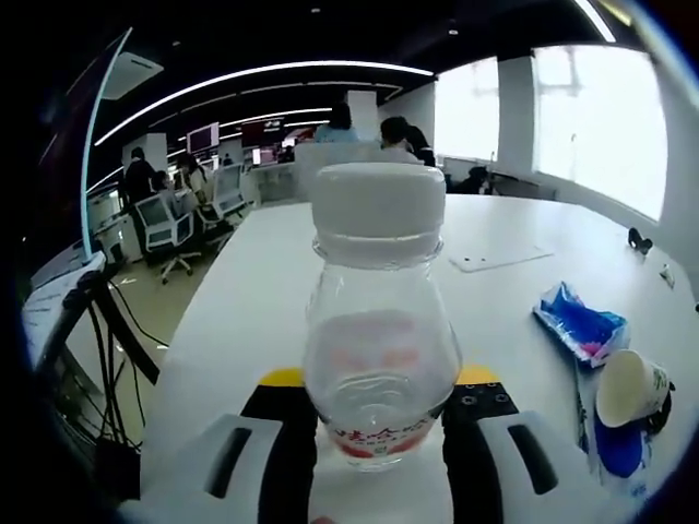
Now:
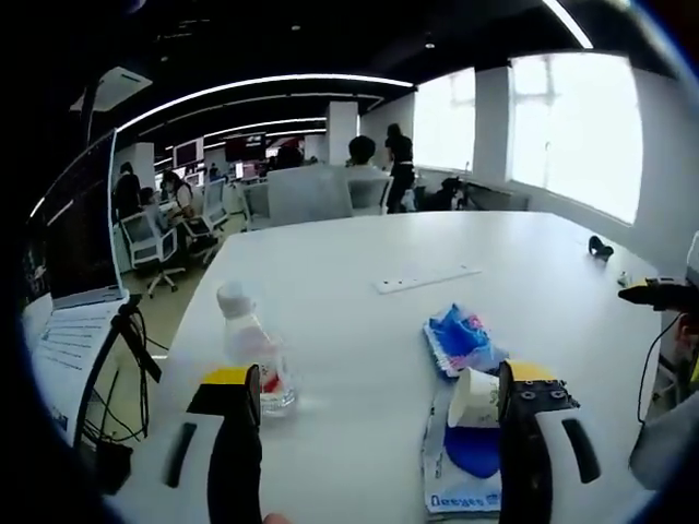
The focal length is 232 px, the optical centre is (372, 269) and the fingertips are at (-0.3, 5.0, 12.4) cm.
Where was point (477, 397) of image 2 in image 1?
[648, 383]
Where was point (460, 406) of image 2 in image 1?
[634, 396]
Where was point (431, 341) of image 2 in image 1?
[551, 325]
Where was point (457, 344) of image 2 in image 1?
[582, 328]
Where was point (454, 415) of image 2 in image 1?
[622, 407]
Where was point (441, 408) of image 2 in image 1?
[588, 407]
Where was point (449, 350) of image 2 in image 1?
[576, 336]
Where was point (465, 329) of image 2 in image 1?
[589, 310]
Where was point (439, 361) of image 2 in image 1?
[571, 349]
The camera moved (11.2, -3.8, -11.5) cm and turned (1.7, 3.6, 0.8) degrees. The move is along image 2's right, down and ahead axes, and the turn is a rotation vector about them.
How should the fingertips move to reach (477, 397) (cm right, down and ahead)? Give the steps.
Same point in image 1: (648, 383)
Lens distortion: too large to triangulate
Estimated depth ≈ 18.4 cm
Right of the camera ≈ 10.3 cm
Down from the camera ≈ 12.6 cm
From the fingertips = (right, down, depth) - fingertips = (10.3, 12.6, 18.4) - (-0.3, 5.0, 12.4) = (10.6, 7.6, 6.0) cm
Between the fingers? no
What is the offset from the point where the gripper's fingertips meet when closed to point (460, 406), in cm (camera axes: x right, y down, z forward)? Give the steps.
Same point in image 1: (634, 396)
Lens distortion: too large to triangulate
Estimated depth ≈ 19.2 cm
Right of the camera ≈ 8.9 cm
Down from the camera ≈ 13.9 cm
From the fingertips = (right, down, depth) - fingertips = (8.9, 13.9, 19.2) - (-0.3, 5.0, 12.4) = (9.2, 8.9, 6.8) cm
Between the fingers? no
